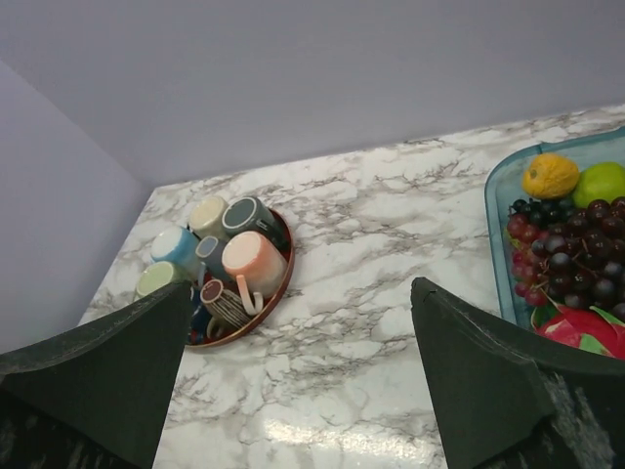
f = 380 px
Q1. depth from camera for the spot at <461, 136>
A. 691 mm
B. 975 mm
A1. A

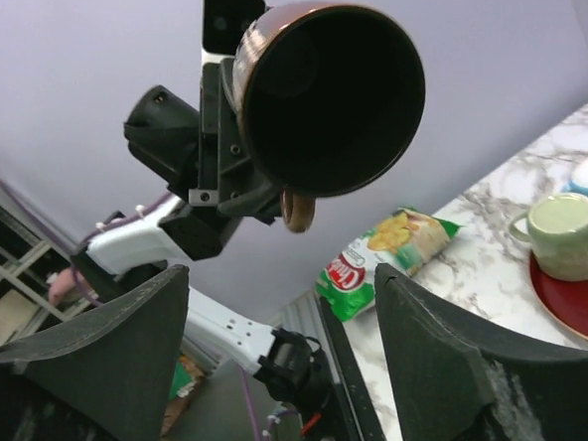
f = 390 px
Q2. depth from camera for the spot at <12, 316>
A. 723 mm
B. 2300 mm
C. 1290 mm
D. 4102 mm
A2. B

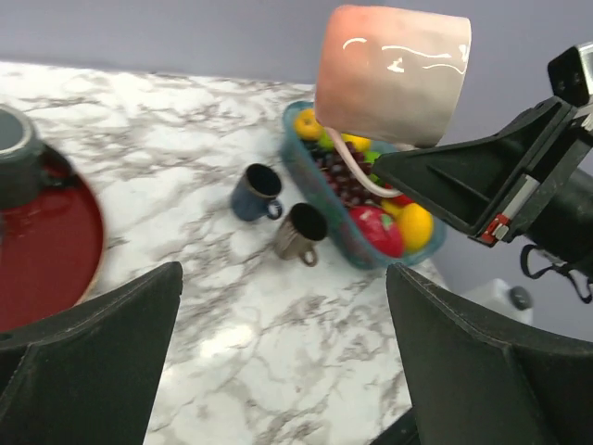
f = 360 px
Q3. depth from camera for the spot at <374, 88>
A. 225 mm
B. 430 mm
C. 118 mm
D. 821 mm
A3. A

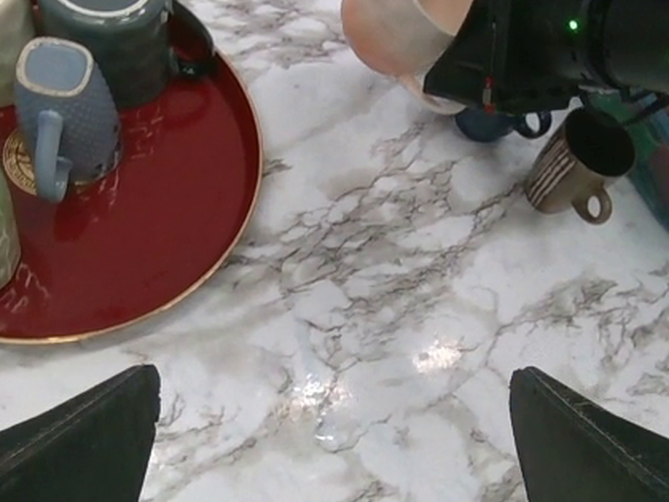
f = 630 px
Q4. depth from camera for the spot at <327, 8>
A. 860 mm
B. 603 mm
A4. B

